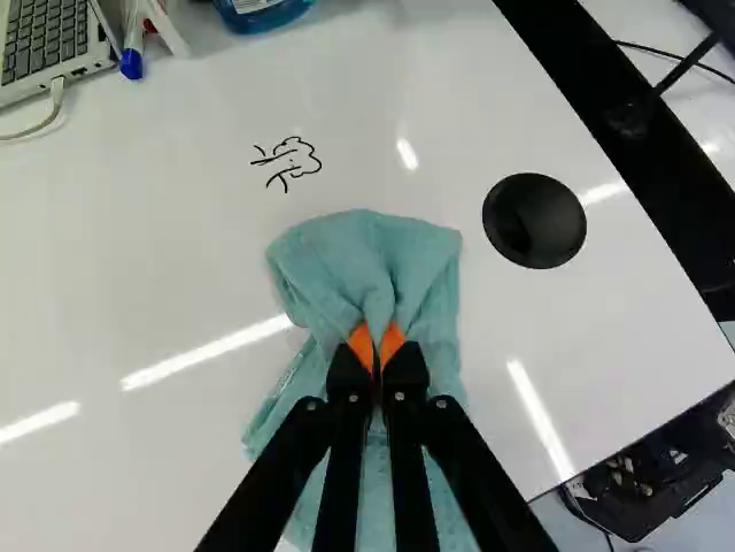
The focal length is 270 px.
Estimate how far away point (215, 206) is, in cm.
24.4
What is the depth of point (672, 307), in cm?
22.2
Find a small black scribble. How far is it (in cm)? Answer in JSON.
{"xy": [289, 161], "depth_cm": 25.5}
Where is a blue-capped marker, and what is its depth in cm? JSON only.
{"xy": [133, 45], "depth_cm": 27.3}
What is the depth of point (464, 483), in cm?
9.9
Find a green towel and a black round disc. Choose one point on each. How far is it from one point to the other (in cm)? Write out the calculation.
Green towel: at (365, 259), depth ≈ 19.8 cm
Black round disc: at (533, 222), depth ≈ 23.8 cm
Gap across the image ≈ 14.8 cm
Depth gap = 23.8 - 19.8 = 4.0 cm
Distance = sqrt(gap across the image^2 + depth gap^2) = sqrt(14.8^2 + 4.0^2) = 15.3 cm
